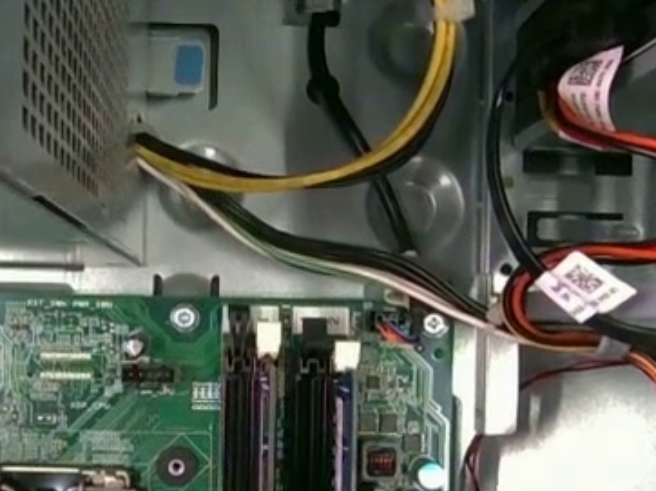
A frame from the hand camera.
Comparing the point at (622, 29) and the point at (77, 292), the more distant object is the point at (77, 292).
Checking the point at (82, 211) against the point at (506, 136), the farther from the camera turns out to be the point at (506, 136).
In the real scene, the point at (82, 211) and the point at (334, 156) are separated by 0.12 metres, point to point.
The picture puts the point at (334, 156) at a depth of 0.23 metres.
